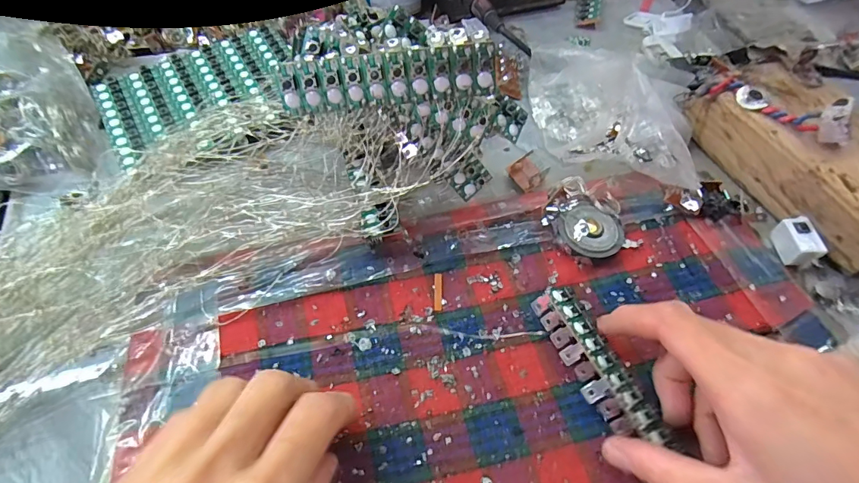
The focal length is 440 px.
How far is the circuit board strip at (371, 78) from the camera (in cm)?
18.8
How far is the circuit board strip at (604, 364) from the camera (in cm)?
21.3
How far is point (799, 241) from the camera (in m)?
0.253
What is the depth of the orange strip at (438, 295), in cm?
24.3
